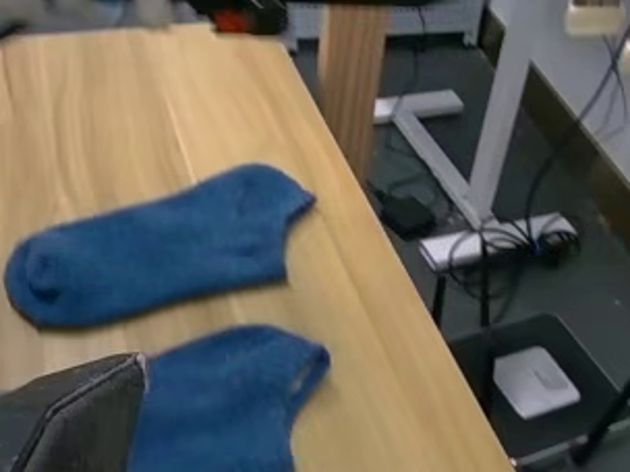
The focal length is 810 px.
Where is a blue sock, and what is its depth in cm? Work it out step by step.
Pixel: (208, 239)
Edge pixels: (5, 284), (301, 213)
Apparent span = sqrt((301 - 5)^2 + (284 - 213)^2) = 304 px
Real span ≈ 17.1 cm
Depth = focal length * real span / apparent span = 810 * 17.1 / 304 = 45.6 cm
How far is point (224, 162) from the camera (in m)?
0.536
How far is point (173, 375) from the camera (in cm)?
39.2
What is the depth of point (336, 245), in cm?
48.0
